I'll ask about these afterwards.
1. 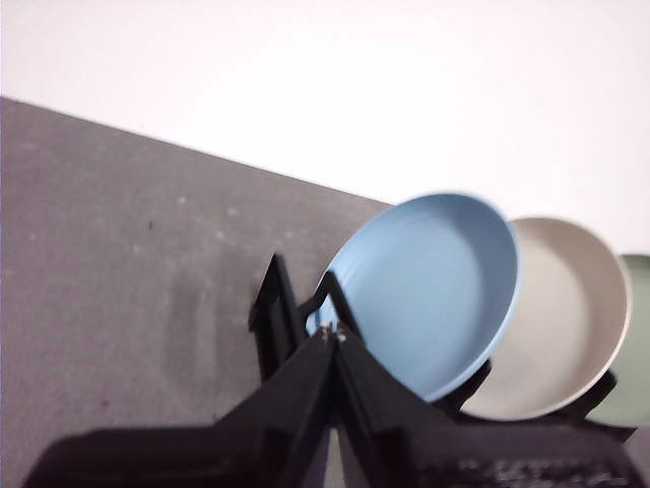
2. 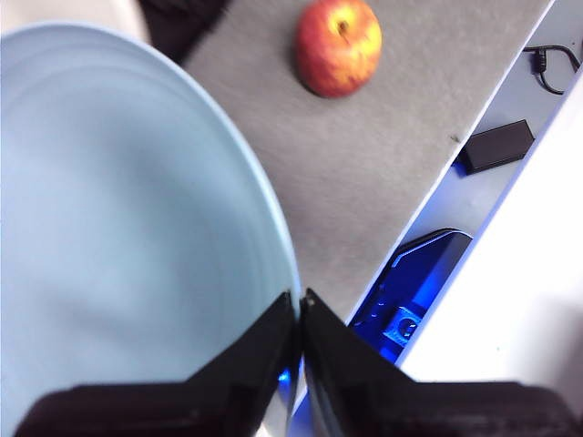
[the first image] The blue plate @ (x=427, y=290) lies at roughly 15.8 inches from the camera.
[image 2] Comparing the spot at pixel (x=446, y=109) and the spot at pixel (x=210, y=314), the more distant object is the spot at pixel (x=446, y=109).
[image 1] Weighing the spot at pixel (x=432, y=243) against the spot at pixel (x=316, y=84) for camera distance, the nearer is the spot at pixel (x=432, y=243).
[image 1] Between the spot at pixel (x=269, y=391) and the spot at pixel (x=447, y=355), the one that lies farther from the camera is the spot at pixel (x=447, y=355).
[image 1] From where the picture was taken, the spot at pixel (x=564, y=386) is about 14.4 inches away.
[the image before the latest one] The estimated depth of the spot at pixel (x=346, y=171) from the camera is 33.1 inches.
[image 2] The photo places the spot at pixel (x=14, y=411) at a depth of 7.2 inches.
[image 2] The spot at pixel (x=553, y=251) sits 12.2 inches from the camera.
